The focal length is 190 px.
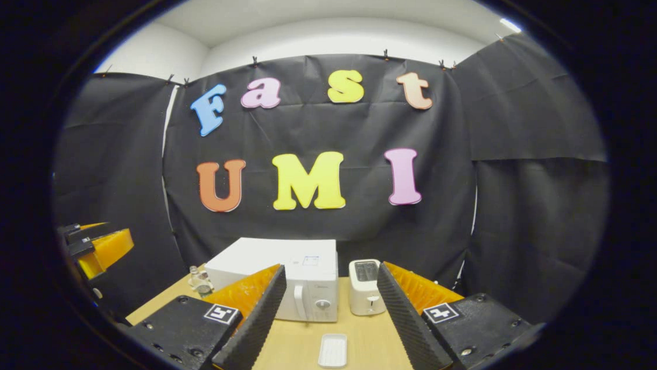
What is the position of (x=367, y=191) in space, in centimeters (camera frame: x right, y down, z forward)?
(19.0, 3.5, 89.4)

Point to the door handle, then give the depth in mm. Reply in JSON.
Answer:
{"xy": [299, 300], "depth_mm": 400}

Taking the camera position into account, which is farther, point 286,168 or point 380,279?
point 286,168

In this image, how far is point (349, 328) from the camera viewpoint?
0.425 meters

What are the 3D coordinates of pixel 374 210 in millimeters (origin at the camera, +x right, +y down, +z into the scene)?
(225, 141, 885)

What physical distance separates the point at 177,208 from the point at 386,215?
1.269 meters

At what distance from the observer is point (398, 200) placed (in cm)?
87.4

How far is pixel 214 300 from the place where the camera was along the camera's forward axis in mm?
71

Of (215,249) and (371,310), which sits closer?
(371,310)

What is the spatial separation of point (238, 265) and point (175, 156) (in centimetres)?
97.3

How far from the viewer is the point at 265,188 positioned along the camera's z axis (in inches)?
35.82

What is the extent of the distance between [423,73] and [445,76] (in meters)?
0.162

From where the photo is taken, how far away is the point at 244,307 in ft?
0.239

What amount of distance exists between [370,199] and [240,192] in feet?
2.201

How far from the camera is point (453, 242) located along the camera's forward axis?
831mm

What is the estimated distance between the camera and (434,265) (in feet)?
2.778

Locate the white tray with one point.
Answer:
(332, 351)

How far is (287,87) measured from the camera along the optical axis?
90.1cm

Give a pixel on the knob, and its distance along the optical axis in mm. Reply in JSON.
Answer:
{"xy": [322, 304], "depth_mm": 426}

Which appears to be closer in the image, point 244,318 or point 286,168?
point 244,318
